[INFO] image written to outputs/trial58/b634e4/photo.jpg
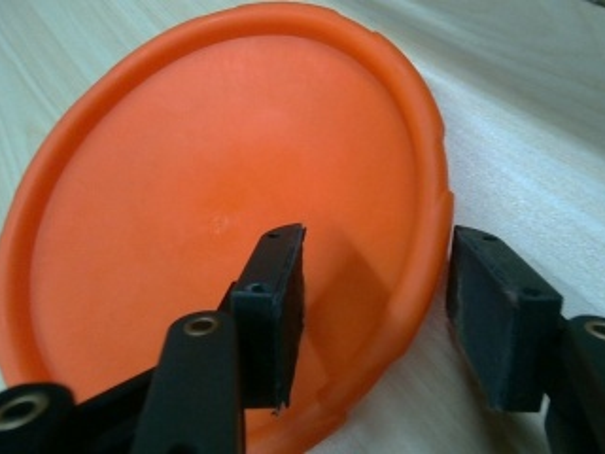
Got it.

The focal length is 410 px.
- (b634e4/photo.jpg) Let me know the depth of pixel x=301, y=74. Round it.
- It's about 14 cm away.
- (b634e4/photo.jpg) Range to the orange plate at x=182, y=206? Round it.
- 15 cm.
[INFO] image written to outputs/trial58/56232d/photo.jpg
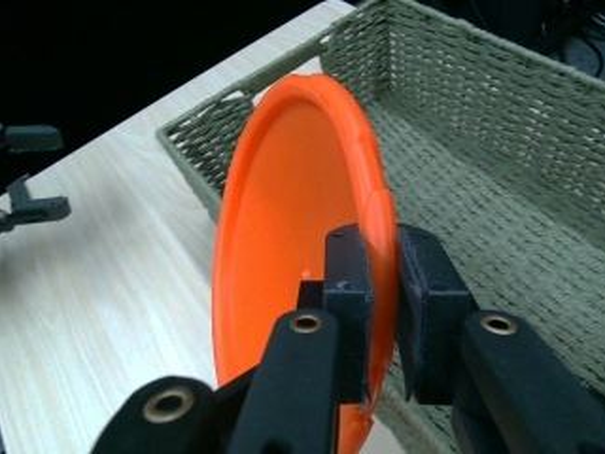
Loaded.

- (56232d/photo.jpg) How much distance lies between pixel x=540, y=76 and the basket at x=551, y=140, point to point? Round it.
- About 6 cm apart.
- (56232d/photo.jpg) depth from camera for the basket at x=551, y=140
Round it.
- Somewhere near 34 cm.
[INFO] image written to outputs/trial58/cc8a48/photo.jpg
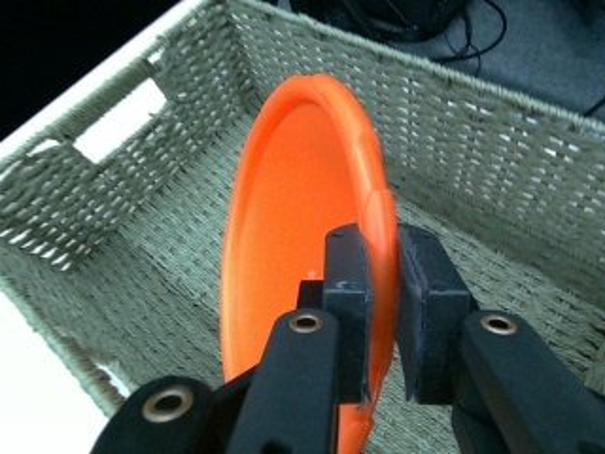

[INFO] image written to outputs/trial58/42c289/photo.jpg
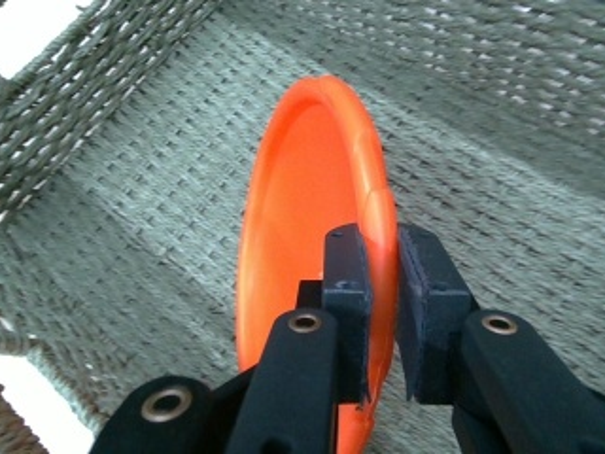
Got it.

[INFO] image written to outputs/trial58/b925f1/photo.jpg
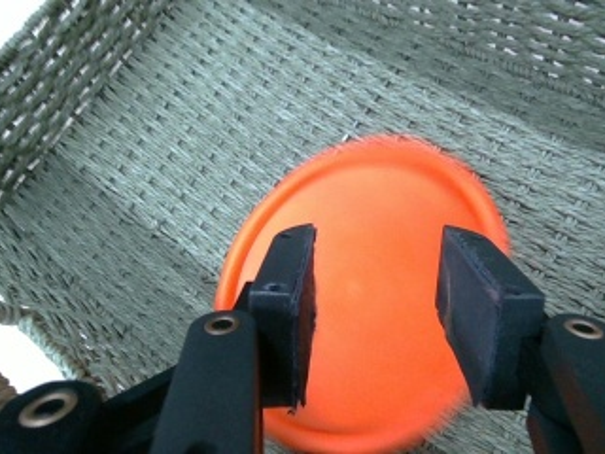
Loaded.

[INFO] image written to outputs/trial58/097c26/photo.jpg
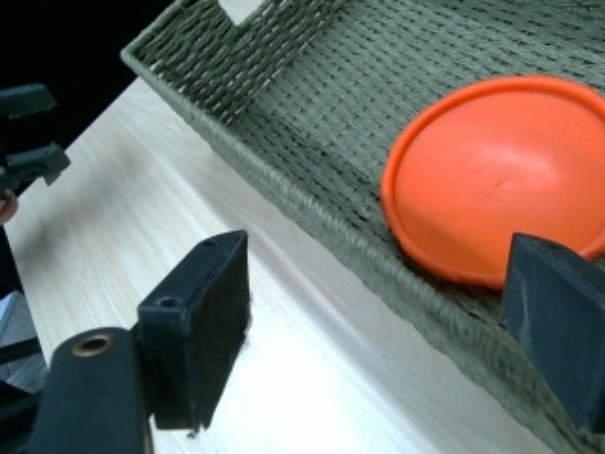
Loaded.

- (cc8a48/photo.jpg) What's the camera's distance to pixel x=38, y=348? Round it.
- Its depth is about 36 cm.
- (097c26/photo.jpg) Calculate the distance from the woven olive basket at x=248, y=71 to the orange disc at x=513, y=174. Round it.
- Estimated: 26 cm.
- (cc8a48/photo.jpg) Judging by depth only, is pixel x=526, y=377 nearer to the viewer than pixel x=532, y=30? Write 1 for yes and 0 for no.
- 1
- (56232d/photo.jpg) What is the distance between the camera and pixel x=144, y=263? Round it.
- About 43 cm.
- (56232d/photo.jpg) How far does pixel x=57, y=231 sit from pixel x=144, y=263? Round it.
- That's roughly 13 cm.
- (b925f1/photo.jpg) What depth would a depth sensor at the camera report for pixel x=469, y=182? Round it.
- 20 cm, roughly.
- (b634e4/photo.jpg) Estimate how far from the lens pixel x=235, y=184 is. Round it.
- Pixel x=235, y=184 sits about 14 cm away.
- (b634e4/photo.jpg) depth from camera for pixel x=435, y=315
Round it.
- About 11 cm.
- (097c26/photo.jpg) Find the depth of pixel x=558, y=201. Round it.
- I'd say 23 cm.
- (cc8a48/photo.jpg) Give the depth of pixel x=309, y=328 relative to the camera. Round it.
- Roughly 7 cm from the viewpoint.
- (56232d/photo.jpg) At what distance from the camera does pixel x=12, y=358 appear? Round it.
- Roughly 41 cm.
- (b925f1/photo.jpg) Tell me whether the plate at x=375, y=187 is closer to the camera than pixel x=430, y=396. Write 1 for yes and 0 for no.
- 0
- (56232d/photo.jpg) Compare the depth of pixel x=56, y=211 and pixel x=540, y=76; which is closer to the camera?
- It looks like pixel x=540, y=76 is nearer.
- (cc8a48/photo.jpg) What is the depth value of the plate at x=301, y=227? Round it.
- 20 cm or so.
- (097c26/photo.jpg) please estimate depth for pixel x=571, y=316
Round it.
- 7 cm, roughly.
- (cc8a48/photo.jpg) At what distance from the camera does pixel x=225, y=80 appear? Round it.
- Close to 39 cm.
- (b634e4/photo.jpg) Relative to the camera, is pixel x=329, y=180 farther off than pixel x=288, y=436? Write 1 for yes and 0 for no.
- 1
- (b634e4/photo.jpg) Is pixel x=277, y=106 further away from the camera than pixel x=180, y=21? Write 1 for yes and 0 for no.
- 0
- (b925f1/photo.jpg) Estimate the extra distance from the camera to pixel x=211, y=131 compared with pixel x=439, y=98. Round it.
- 4 cm behind.
